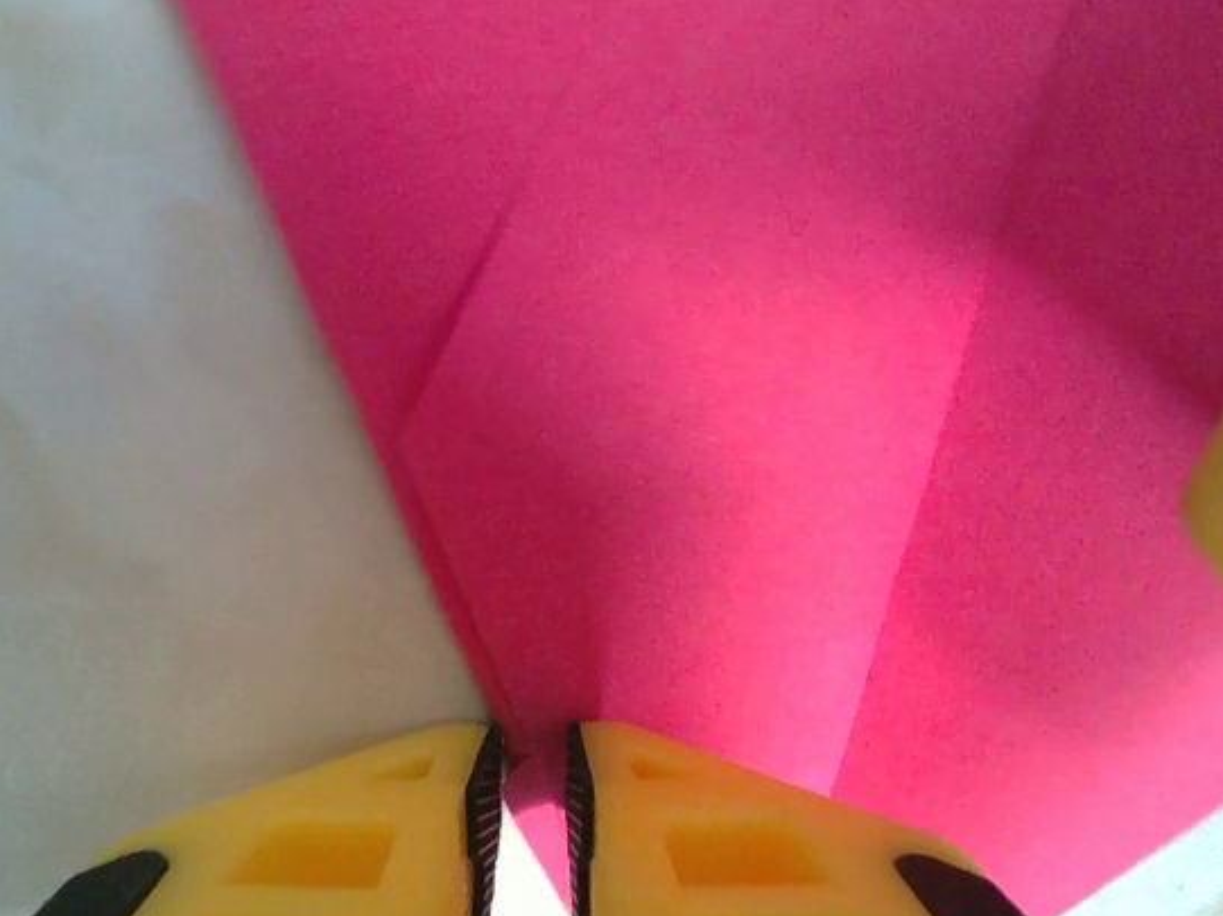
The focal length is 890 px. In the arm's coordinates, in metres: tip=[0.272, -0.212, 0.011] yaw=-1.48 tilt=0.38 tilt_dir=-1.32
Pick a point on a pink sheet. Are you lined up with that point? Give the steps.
Pink sheet: pixel (778, 254)
Spot straight below the gripper: (533, 762)
Error right in the picture ≈ 0.023 m
Error up in the picture ≈ 0.052 m
Picture right, in the arm's axes = (cos(yaw), sin(yaw)) = (cos(-1.48), sin(-1.48)) = (0.091, -0.996)
Picture up, in the arm's axes = (-sin(yaw), cos(yaw)) = (0.996, 0.091)
Move = error right · picture right + error up · picture up = 0.023 · (0.091, -0.996) + 0.052 · (0.996, 0.091) = (0.054, -0.018) m
Goal = tip + move = (0.272, -0.212) + (0.054, -0.018) = (0.326, -0.230) m
Distance to move = √(0.054² + (-0.018)²) = 0.057 m
Lined up (within 0.02 m)? 0.057 ≥ 0.02, so no
